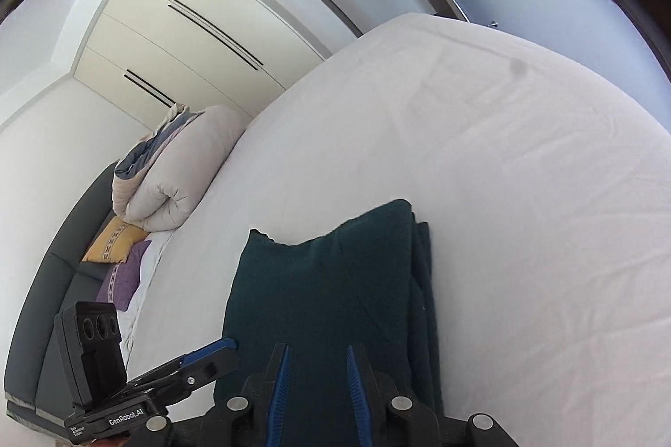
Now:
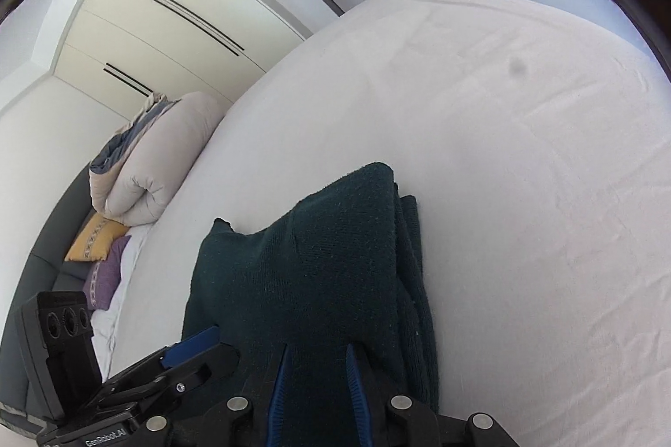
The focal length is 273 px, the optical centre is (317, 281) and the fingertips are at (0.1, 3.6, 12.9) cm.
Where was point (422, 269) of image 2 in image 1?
[431, 282]
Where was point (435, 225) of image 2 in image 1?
[443, 246]
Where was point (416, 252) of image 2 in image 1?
[427, 267]
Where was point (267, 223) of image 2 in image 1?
[302, 235]
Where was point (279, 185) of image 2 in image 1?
[311, 203]
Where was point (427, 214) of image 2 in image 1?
[437, 238]
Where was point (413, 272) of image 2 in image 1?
[423, 286]
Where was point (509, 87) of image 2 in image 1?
[503, 136]
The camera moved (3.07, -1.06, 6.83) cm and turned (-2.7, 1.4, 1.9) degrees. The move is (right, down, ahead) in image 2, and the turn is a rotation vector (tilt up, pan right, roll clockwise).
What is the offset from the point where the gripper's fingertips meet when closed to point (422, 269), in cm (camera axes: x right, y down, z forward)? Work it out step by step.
In image 1: (431, 282)
Lens distortion: small
With the camera's turn undone = (431, 282) rotated by (2.7, -1.4, -1.9) degrees = (423, 266)
Parallax in y = 266 - 269 = -3 px, too small to triangulate
Estimated depth ≈ 15.5 cm
Right of the camera ≈ 6.3 cm
Down from the camera ≈ -0.7 cm
From the fingertips = (right, down, depth) - fingertips = (6.3, -0.7, 15.5) - (0.1, 3.6, 12.9) = (6.2, -4.3, 2.6) cm
Between the fingers? no
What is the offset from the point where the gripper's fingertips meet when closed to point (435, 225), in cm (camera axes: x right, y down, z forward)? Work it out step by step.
In image 1: (443, 246)
Lens distortion: small
With the camera's turn undone = (443, 246) rotated by (2.7, -1.4, -1.9) degrees = (434, 229)
Parallax in y = 229 - 225 = 4 px, too small to triangulate
Estimated depth ≈ 15.9 cm
Right of the camera ≈ 7.6 cm
Down from the camera ≈ -3.6 cm
From the fingertips = (right, down, depth) - fingertips = (7.6, -3.6, 15.9) - (0.1, 3.6, 12.9) = (7.5, -7.2, 3.0) cm
Between the fingers? no
